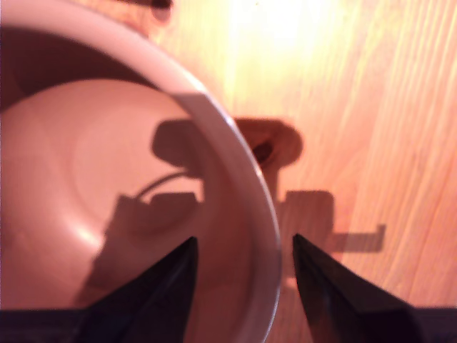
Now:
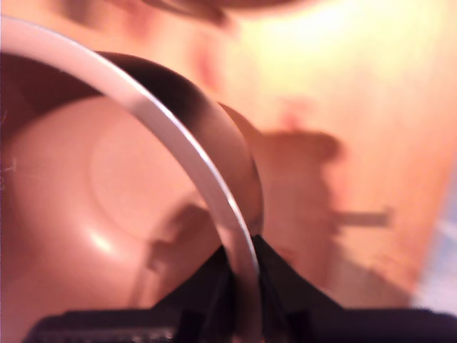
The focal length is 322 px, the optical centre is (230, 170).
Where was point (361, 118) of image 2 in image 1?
[369, 151]
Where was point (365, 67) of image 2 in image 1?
[377, 78]
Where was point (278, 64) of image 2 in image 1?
[249, 69]
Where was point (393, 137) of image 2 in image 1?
[411, 179]
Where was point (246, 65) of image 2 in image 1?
[200, 68]
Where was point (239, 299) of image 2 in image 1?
on the gripper
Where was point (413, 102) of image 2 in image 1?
[443, 131]
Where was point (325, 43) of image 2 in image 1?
[319, 39]
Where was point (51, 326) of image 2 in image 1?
on the gripper
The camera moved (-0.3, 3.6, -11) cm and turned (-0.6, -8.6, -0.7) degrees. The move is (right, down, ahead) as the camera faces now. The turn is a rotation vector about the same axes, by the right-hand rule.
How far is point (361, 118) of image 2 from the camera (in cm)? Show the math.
Match in image 1: (369, 151)
Lens distortion: small
With the camera's turn undone = (369, 151) rotated by (0.6, 8.6, 0.7) degrees = (431, 148)
Disparity in x = 431 - 361 = 70 px
Pixels from centre = 431 - 230 = 201 px
Depth = (focal length * move right - pixels from centre * move ahead) / disparity = (322 * (-0.3) - 201 * (-11)) / 70 = (-96.6 - (-2211)) / 70 = 2114.4 / 70 = 30.2 cm
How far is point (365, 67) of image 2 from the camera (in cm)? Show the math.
Match in image 1: (377, 78)
Lens distortion: small
With the camera's turn undone = (377, 78) rotated by (0.6, 8.6, 0.7) degrees = (442, 68)
Disparity in x = 442 - 365 = 77 px
Pixels from centre = 442 - 230 = 212 px
Depth = (focal length * move right - pixels from centre * move ahead) / disparity = (322 * (-0.3) - 212 * (-11)) / 77 = (-96.6 - (-2332)) / 77 = 2235.4 / 77 = 29.0 cm
